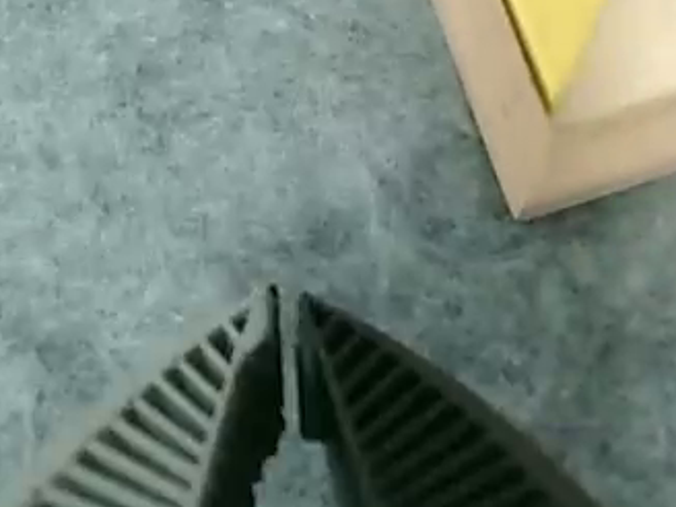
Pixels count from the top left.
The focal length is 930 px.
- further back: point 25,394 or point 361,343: Point 25,394.
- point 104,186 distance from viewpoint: 138 millimeters.
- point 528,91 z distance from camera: 136 millimeters.
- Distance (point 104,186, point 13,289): 20 millimeters.
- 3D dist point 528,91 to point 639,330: 38 millimeters.
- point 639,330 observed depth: 136 millimeters.
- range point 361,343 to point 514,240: 34 millimeters.
